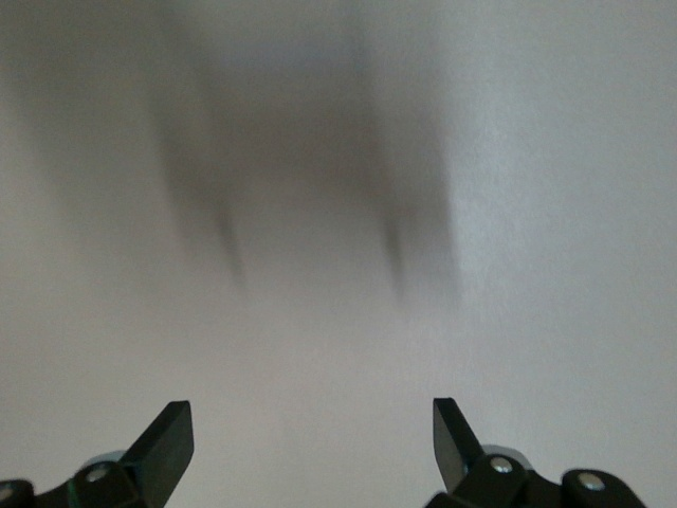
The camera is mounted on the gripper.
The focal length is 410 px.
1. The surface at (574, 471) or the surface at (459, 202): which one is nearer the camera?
the surface at (574, 471)
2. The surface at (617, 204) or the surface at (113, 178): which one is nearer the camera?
the surface at (617, 204)
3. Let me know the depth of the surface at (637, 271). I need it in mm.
209 millimetres
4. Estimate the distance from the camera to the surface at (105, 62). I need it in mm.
213 millimetres
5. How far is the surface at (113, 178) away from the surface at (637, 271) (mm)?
288 millimetres
